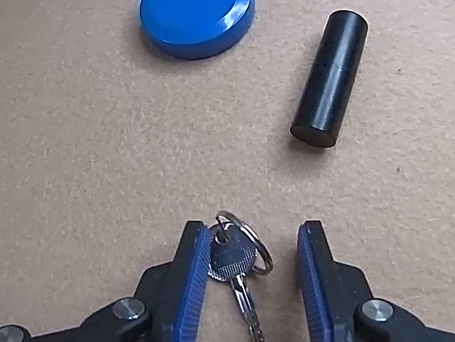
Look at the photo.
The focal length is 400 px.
[request] Slicing the image top to bottom at a point between the cylinder at (330, 78) and the round lid, would the round lid be in the left or right half?
[reply] left
[request] Starting at the round lid in the picture, which horizontal direction leads toward the cylinder at (330, 78), left or right?
[reply] right
[request] Sliding a ruler held flat across the picture from its bottom edge upward, which of the round lid or the cylinder at (330, 78) does the ruler reach first?
[reply] the cylinder
